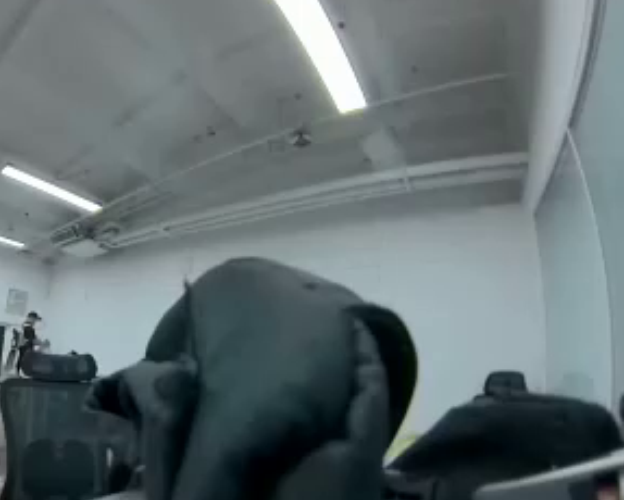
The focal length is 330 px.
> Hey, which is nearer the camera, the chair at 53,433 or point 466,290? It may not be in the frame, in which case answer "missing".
the chair at 53,433
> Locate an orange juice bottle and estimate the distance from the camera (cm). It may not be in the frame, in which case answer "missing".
missing
